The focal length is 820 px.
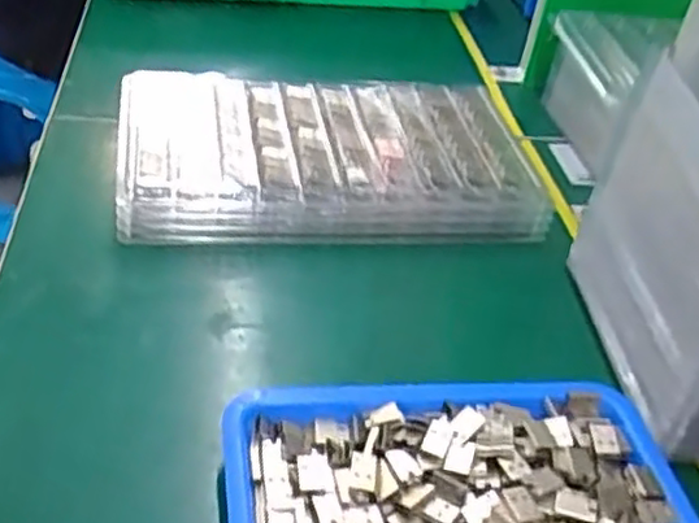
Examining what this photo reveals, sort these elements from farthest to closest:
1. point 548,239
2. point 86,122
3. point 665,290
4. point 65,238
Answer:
point 86,122
point 548,239
point 65,238
point 665,290

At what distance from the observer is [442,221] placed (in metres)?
0.572

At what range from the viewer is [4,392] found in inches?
16.93

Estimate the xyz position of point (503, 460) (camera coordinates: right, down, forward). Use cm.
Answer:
(7.4, 9.6, 40.3)

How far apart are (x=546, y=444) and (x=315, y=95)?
1.126 ft

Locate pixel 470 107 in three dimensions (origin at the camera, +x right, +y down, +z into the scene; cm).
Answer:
(9.6, -12.3, 66.4)

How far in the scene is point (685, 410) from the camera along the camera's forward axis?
1.398 ft

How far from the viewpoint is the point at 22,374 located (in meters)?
0.441

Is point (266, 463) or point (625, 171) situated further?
point (625, 171)

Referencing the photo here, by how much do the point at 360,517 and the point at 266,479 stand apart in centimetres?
4.7

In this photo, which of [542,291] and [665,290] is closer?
[665,290]

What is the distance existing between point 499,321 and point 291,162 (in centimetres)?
17.8

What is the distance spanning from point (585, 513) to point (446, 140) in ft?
1.044

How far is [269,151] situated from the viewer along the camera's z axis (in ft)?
1.917

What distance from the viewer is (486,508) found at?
387 millimetres

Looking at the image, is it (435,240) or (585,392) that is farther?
(435,240)

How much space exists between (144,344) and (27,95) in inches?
42.73

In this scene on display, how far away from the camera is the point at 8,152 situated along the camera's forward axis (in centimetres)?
179.3

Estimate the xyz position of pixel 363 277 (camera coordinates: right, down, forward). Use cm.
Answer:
(0.9, 1.0, 55.3)

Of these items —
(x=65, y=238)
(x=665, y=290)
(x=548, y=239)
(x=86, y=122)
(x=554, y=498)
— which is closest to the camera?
(x=554, y=498)

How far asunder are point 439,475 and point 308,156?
0.888 feet

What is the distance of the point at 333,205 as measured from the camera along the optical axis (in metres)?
0.555

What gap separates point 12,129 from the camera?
177.6cm
